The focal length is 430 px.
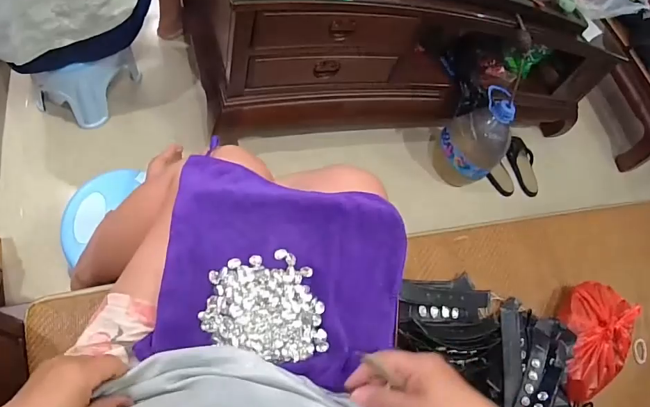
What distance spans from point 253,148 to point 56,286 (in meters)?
0.679

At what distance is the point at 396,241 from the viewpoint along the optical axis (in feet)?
1.619

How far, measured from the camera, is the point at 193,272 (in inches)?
15.94

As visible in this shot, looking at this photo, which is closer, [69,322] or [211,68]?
[69,322]

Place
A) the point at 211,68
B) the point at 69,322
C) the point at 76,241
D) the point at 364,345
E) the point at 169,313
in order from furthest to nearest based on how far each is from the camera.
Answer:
the point at 211,68
the point at 76,241
the point at 69,322
the point at 364,345
the point at 169,313

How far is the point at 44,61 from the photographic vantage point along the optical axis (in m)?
0.843

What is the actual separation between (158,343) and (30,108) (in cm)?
117.6

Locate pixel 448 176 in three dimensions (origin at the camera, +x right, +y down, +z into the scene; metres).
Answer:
(0.400, -0.098, 1.346)

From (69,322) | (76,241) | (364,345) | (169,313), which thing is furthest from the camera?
(76,241)

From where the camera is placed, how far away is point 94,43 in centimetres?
87.3

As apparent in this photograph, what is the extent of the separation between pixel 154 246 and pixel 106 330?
0.103 m

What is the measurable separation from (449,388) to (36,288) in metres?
1.037

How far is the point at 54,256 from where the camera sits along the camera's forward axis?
960mm

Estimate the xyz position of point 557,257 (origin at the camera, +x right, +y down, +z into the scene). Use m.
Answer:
(0.503, 0.088, 0.816)

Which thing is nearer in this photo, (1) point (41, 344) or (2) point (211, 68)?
(1) point (41, 344)

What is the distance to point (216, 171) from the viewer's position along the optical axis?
0.451 m

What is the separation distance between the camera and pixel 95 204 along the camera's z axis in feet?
2.631

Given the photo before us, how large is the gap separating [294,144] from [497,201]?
0.691m

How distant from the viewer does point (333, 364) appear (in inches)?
16.85

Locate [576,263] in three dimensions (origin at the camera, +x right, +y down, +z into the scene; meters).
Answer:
(0.566, 0.100, 0.828)

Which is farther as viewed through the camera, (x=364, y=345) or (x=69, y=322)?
(x=69, y=322)

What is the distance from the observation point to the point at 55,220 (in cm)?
99.4

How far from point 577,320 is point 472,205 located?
2.164 feet
